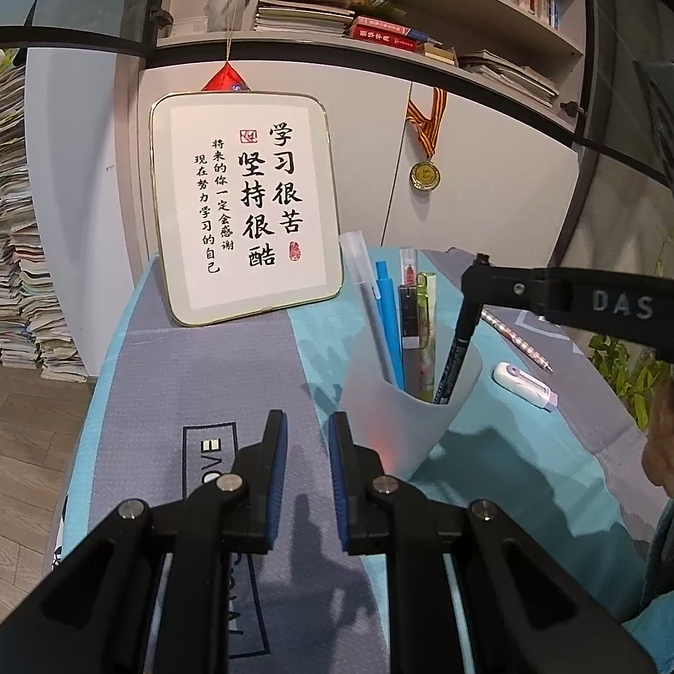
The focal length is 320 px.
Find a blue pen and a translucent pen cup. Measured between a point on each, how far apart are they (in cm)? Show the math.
Blue pen: pixel (384, 284), depth ≈ 17.6 cm
Translucent pen cup: pixel (402, 427), depth ≈ 16.6 cm
Gap in the image plane ≈ 7.9 cm
Depth gap = 17.6 - 16.6 = 1.0 cm
Total distance = sqrt(gap in the image plane^2 + depth gap^2) = sqrt(7.9^2 + 1.0^2) = 8.0 cm
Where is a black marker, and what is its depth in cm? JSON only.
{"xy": [469, 312], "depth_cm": 15.2}
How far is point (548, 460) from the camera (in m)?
0.216
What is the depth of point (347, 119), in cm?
50.5
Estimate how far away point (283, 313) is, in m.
0.338
